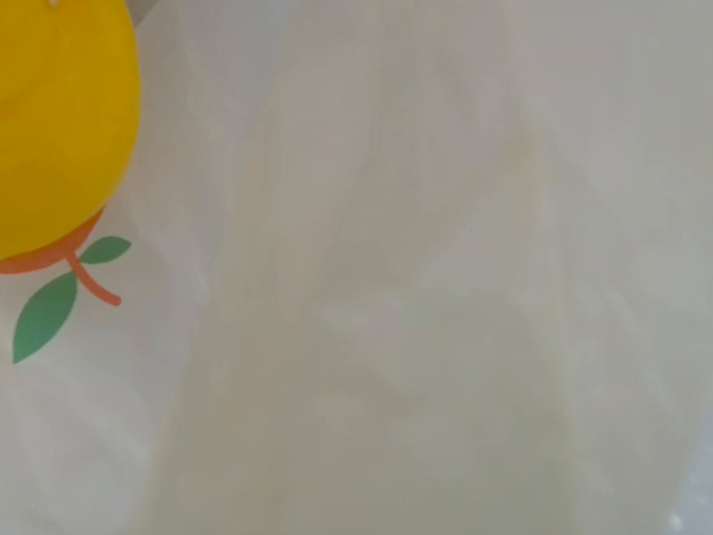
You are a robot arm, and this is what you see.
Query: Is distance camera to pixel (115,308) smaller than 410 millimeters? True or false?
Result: true
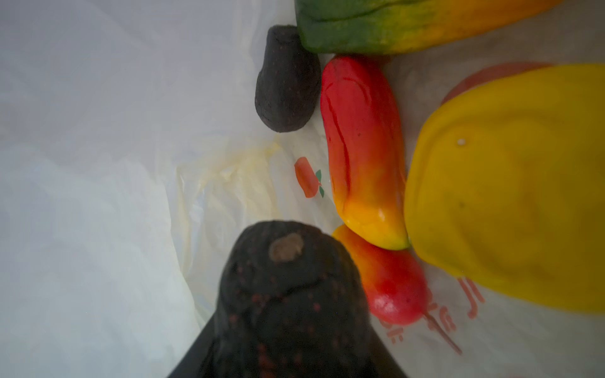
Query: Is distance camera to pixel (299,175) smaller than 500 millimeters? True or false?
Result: true
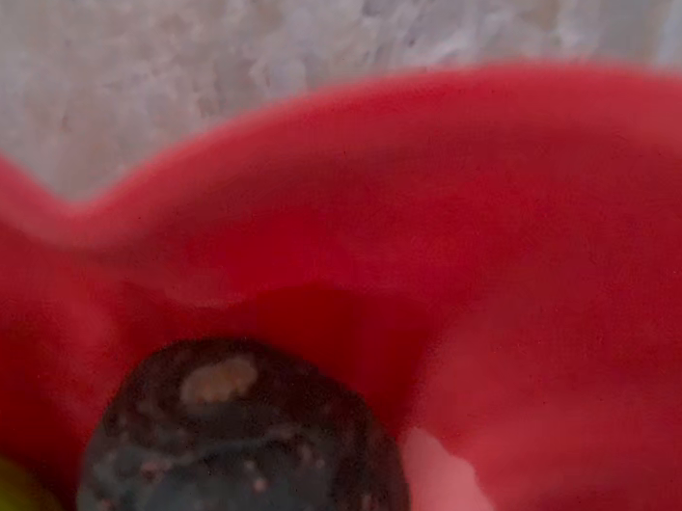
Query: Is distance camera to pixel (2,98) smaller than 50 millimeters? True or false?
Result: false
